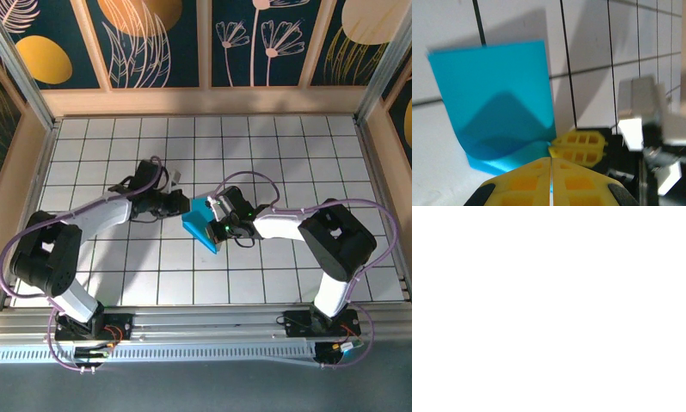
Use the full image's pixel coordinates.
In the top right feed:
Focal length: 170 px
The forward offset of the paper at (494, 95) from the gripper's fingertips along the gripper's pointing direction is 7.0cm.
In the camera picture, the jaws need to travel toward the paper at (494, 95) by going up.
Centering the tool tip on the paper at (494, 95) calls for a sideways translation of 5.0cm left.
